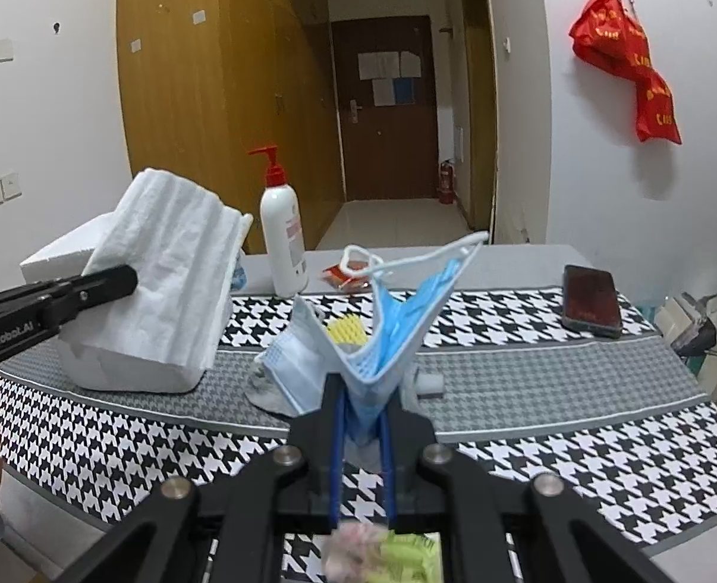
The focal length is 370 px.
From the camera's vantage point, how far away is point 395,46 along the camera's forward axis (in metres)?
3.104

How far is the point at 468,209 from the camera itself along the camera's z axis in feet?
9.563

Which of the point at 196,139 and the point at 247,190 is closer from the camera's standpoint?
the point at 196,139

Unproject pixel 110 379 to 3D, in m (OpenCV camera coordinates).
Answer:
(-0.259, 0.092, 0.309)

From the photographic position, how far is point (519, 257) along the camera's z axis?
533 millimetres

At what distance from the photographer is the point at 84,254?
0.246m

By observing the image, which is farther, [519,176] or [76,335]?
[519,176]

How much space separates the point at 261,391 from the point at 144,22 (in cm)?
175.7

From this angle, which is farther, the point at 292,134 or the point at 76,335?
the point at 292,134

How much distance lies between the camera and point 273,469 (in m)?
0.070

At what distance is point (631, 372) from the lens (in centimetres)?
27.9

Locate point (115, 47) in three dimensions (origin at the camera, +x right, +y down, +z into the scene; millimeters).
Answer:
(-1148, -1149, 1136)

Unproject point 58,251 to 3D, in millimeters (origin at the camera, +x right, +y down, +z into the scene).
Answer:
(-327, -43, 296)

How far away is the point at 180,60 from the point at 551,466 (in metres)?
1.732

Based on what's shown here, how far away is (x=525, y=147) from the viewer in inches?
55.27

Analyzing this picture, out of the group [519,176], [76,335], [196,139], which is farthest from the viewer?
[519,176]

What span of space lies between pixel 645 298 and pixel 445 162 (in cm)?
266.9

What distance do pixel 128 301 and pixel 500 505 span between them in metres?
0.211

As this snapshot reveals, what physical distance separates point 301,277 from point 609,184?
129.3 centimetres

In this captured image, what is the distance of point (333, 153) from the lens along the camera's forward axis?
133.84 inches

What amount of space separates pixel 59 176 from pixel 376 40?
3.270 m

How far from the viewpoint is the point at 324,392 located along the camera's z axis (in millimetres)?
106

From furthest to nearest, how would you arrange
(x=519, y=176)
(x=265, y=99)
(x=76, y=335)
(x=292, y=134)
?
1. (x=292, y=134)
2. (x=265, y=99)
3. (x=519, y=176)
4. (x=76, y=335)
